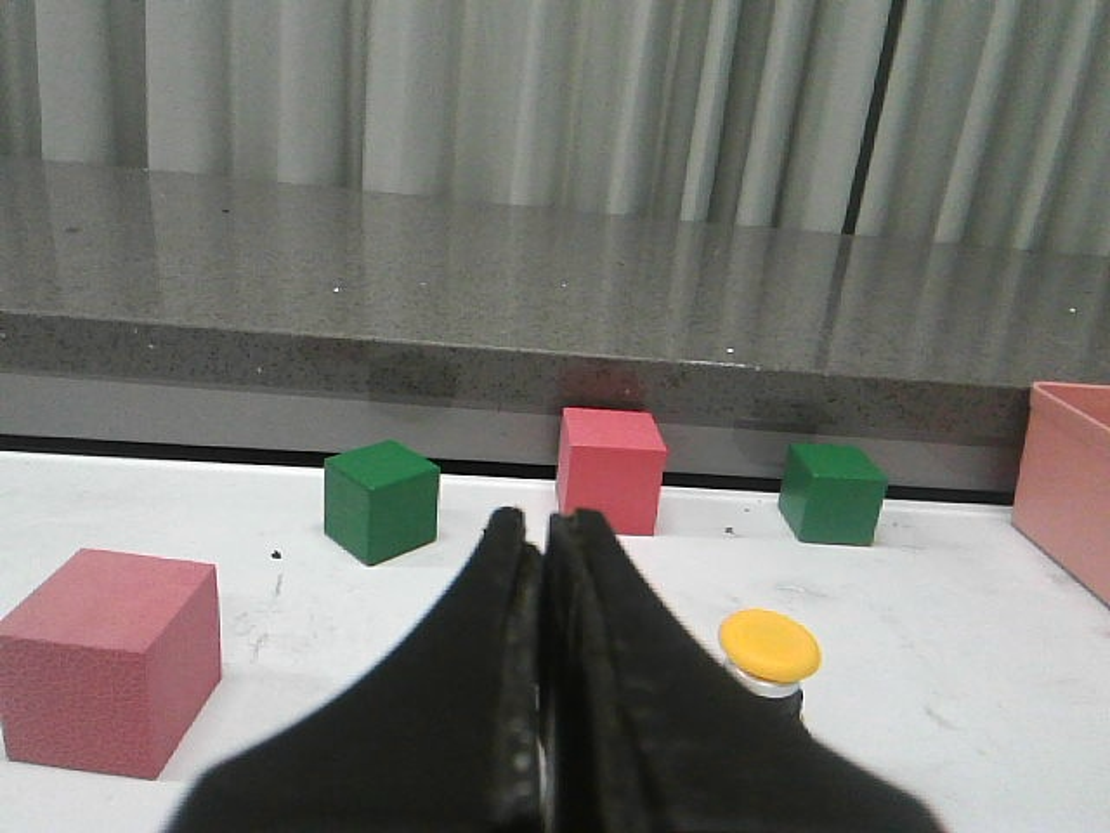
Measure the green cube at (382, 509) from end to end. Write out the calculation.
Actual size ≈ 6.8 cm
Edge pixels: (382, 443), (382, 559)
Size in the image = 559 - 443 = 116 px
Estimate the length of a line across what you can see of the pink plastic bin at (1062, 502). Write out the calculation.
Actual size ≈ 12.1 cm
Edge pixels: (1061, 384), (1061, 564)
Size in the image = 564 - 384 = 180 px
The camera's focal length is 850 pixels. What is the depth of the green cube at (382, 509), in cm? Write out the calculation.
Distance from the camera = focal length × actual size / size in the image = 850 × 6.8 / 116 = 49.8 cm
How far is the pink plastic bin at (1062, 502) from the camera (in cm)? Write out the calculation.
Distance from the camera = focal length × actual size / size in the image = 850 × 12.1 / 180 = 57.1 cm
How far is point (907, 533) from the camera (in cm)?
57.4
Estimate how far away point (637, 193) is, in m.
1.171
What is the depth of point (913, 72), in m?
1.135
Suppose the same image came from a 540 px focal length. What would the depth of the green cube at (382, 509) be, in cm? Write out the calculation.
Distance from the camera = focal length × actual size / size in the image = 540 × 6.8 / 116 = 31.7 cm
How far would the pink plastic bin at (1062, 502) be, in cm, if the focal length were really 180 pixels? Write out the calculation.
Distance from the camera = focal length × actual size / size in the image = 180 × 12.1 / 180 = 12.1 cm
